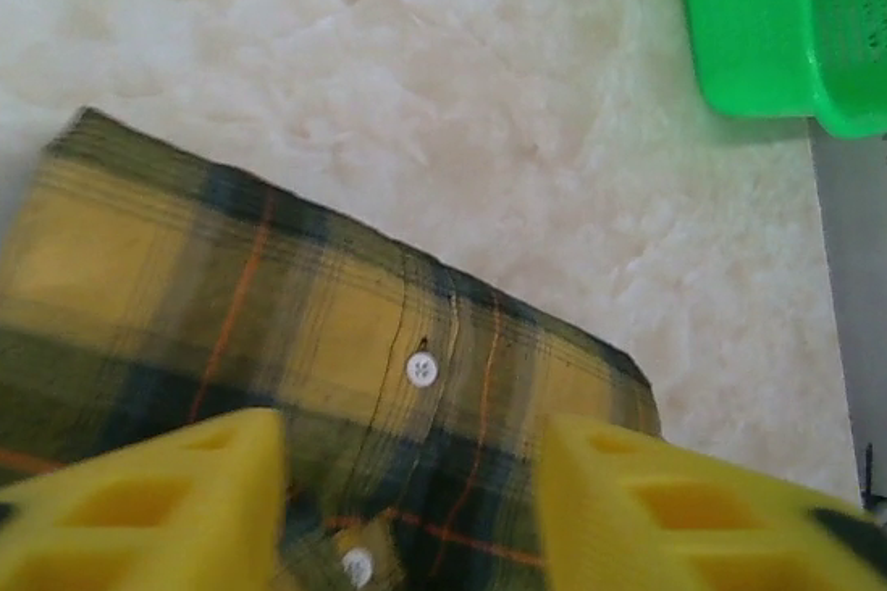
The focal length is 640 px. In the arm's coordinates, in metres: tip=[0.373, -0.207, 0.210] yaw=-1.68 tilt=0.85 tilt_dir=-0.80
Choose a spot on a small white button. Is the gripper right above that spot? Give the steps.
Small white button: pixel (359, 559)
Spot straight below the gripper: (151, 368)
Error right in the image ~ 0.074 m
Error up in the image ~ -0.069 m
Image right, in the arm's axes = (cos(yaw), sin(yaw)) = (cos(-1.68), sin(-1.68)) = (-0.109, -0.994)
Image up, in the arm's axes = (-sin(yaw), cos(yaw)) = (0.994, -0.109)
Move = error right * image right + error up * image up = 0.074 * (-0.109, -0.994) + (-0.069) * (0.994, -0.109) = (-0.077, -0.066) m
Target = tip + move = (0.373, -0.207) + (-0.077, -0.066) = (0.296, -0.273) m
Distance to move = sqrt((-0.077)**2 + (-0.066)**2) = 0.101 m
Lined up (within 0.02 m)? 0.101 >= 0.02, so no
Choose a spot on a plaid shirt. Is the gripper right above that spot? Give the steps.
Plaid shirt: pixel (168, 289)
Spot straight below the gripper: (151, 368)
Error right in the image ~ 0.004 m
Error up in the image ~ 0.027 m
Image right, in the arm's axes = (cos(yaw), sin(yaw)) = (cos(-1.68), sin(-1.68)) = (-0.109, -0.994)
Image up, in the arm's axes = (-sin(yaw), cos(yaw)) = (0.994, -0.109)
Move = error right * image right + error up * image up = 0.004 * (-0.109, -0.994) + 0.027 * (0.994, -0.109) = (0.026, -0.007) m
Target = tip + move = (0.373, -0.207) + (0.026, -0.007) = (0.399, -0.214) m
Distance to move = sqrt(0.026**2 + (-0.007)**2) = 0.027 m
Lined up (within 0.02 m)? 0.027 >= 0.02, so no
